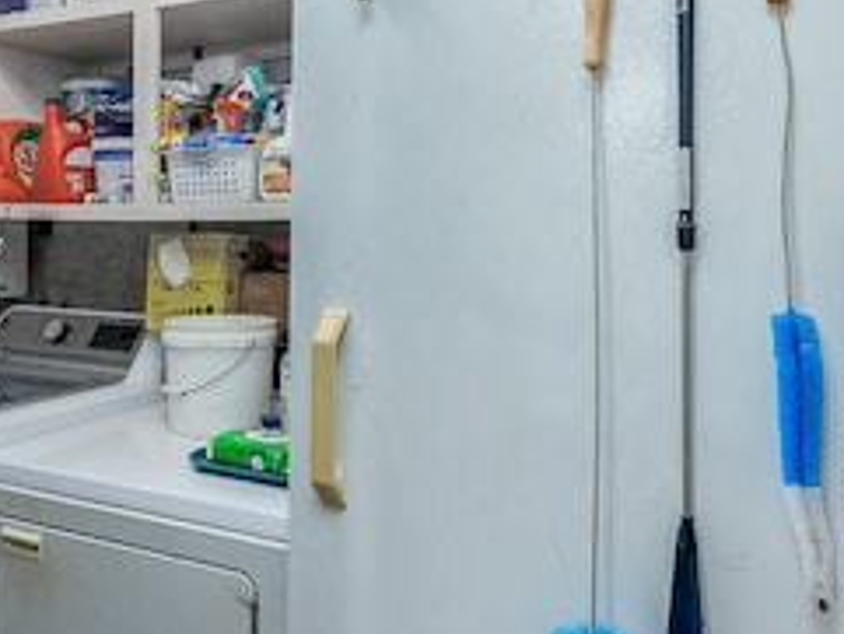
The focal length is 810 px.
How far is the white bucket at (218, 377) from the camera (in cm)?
175.5
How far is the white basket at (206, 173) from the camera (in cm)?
183.8
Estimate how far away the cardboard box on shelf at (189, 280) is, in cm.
197.4
